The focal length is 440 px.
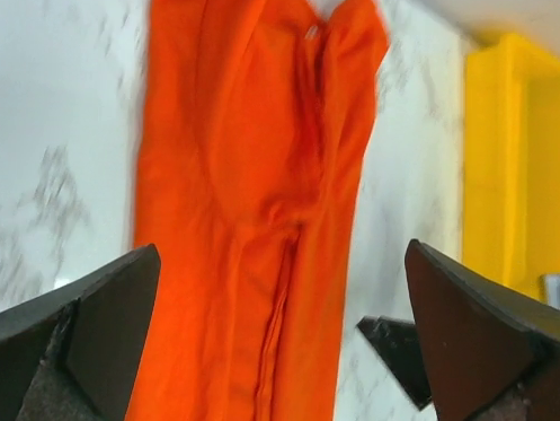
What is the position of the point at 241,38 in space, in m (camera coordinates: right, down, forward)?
(-0.025, -0.113, 0.288)

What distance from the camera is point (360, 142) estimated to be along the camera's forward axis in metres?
0.385

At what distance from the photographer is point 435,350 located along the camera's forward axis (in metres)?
0.119

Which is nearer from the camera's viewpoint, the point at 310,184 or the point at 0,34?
the point at 0,34

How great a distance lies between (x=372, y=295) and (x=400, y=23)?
0.293m

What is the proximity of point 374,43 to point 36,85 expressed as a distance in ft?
0.900

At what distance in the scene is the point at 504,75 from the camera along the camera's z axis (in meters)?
0.524

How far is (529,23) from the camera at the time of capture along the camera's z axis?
0.537 meters

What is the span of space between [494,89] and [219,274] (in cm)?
42.8

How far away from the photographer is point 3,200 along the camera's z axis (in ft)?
0.779

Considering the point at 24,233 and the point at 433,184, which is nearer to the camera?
the point at 24,233

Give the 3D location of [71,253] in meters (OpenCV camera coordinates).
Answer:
(-0.123, 0.025, 0.262)

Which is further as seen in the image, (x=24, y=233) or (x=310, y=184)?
(x=310, y=184)

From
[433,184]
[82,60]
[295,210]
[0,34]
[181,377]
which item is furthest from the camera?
[433,184]

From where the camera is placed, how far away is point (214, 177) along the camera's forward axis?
0.301 meters

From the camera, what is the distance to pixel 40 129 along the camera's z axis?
247mm

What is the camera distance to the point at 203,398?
308mm

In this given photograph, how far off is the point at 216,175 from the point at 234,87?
6.2 centimetres

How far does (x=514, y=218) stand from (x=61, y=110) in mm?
667

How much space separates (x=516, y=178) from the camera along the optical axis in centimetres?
69.3

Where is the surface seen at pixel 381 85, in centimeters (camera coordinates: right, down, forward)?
(10.5, -13.0, 45.3)

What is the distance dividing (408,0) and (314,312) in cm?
35.5

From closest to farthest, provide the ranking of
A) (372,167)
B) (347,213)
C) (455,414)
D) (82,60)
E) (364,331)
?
(455,414)
(82,60)
(364,331)
(347,213)
(372,167)
